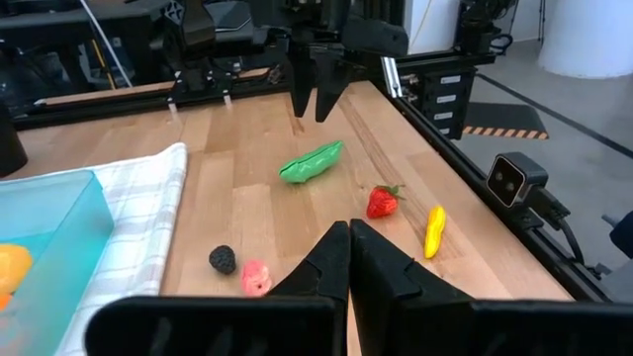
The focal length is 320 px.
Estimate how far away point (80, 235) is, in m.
0.290
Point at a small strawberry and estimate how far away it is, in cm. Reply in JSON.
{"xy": [383, 196], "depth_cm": 33.5}
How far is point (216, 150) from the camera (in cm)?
49.0
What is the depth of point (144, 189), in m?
0.414
